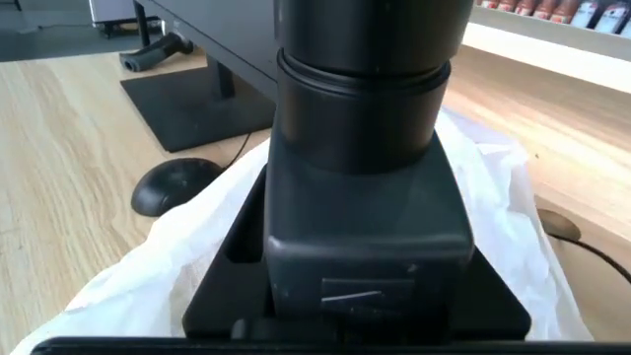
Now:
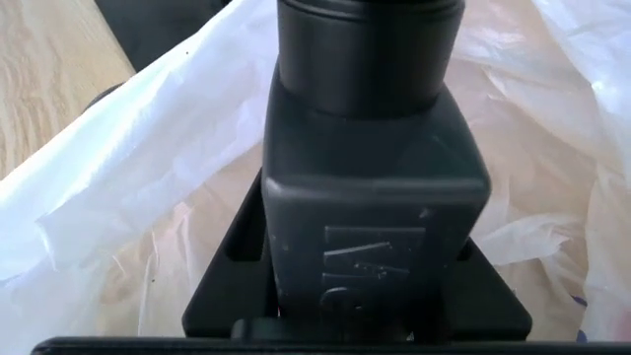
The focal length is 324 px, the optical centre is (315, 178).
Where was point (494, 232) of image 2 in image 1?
hidden
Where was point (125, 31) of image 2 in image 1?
[151, 114]
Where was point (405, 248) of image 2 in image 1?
on the gripper
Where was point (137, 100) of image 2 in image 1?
[215, 196]
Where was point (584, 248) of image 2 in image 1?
hidden
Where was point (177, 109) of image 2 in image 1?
[231, 200]
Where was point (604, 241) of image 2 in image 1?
hidden
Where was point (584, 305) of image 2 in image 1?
hidden
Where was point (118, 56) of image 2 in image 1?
[148, 134]
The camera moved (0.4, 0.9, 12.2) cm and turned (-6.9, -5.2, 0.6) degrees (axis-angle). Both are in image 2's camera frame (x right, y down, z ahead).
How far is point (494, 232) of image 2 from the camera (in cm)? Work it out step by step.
Match in image 1: hidden, so can't triangulate
Depth by eye ≈ 15.0 cm
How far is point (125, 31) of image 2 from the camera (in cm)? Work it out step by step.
Match in image 1: (151, 114)
Lens distortion: small
With the camera's turn undone = (151, 114) rotated by (6.9, 5.2, -0.6) degrees = (181, 77)
Parallax in x = 181 - 125 = 56 px
Pixels from centre = 181 - 315 = -134 px
Depth = (focal length * move right - pixels from centre * move ahead) / parallax = (324 * 0.4 - (-134) * 12.2) / 56 = (129.6 - (-1634.8)) / 56 = 1764.4 / 56 = 31.5 cm
